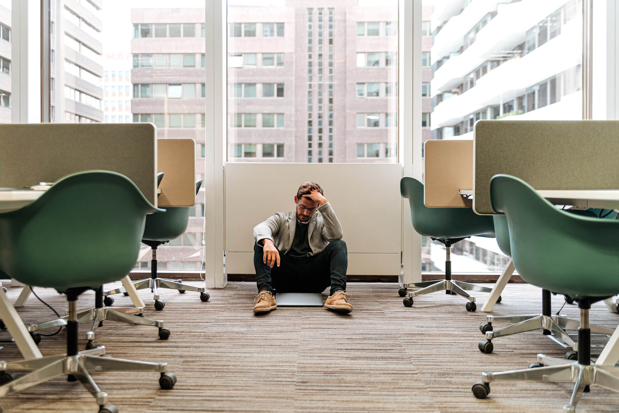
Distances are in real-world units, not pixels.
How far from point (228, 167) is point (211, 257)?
2.36 feet

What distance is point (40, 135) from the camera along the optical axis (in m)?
1.73

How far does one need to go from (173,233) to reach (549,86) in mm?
3062

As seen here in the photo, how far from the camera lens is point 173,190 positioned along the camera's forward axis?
2.52m

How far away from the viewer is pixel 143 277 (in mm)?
3162

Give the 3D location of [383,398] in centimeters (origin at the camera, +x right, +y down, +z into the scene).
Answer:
(25, 64, 129)

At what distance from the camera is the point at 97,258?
1138 millimetres

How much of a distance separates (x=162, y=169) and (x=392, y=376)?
6.27ft

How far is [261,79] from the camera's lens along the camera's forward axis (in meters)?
3.21

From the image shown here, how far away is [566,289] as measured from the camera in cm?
107

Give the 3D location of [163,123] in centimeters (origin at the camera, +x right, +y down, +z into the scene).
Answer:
(-121, -69, 318)

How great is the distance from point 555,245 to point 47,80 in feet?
12.3

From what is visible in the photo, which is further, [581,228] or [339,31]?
[339,31]

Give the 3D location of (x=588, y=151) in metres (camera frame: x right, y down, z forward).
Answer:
(1.17, -0.23, 1.61)

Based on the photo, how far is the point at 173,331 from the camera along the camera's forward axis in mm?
1935

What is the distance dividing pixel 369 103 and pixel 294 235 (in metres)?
1.37

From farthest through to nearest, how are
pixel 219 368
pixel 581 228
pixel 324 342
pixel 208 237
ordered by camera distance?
pixel 208 237
pixel 324 342
pixel 219 368
pixel 581 228

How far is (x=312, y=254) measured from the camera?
8.38ft

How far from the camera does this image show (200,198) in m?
3.18

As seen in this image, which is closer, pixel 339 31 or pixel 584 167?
pixel 584 167

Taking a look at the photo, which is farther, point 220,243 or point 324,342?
point 220,243

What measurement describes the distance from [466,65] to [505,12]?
0.50m

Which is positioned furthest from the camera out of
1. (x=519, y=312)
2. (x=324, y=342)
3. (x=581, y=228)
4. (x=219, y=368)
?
(x=519, y=312)
